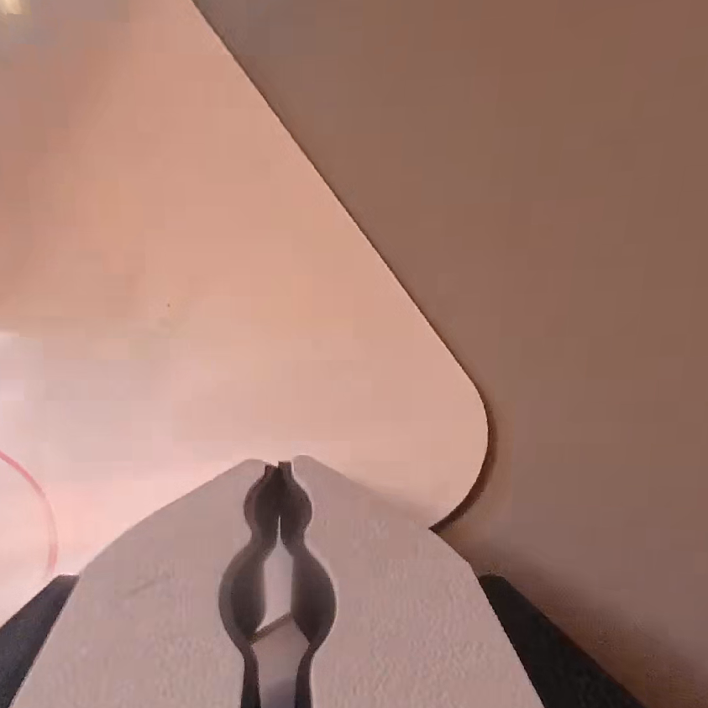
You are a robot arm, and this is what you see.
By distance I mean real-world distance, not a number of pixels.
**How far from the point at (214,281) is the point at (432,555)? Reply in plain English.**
A straight line from the point at (432,555) to the point at (214,281) would be 100 mm long.

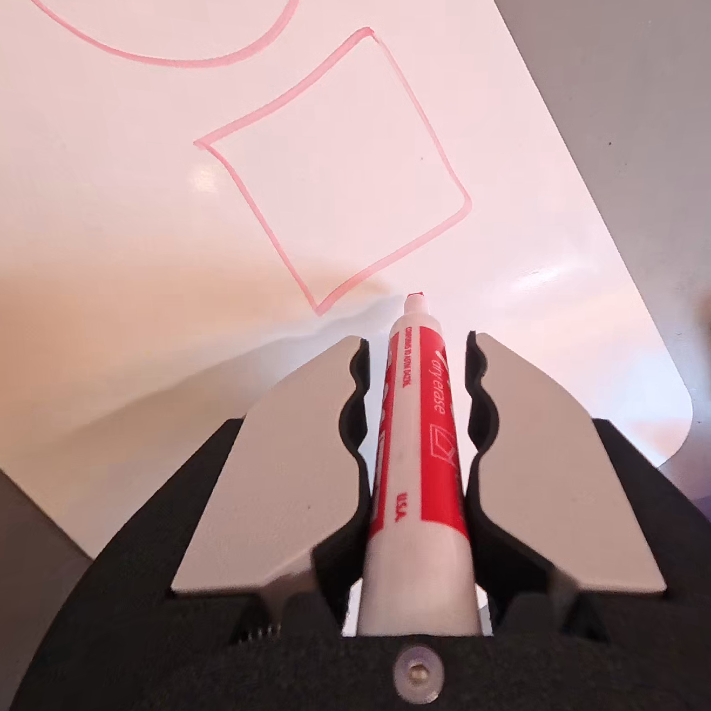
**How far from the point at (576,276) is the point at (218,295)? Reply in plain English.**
A straight line from the point at (218,295) to the point at (576,276) would be 139 mm long.

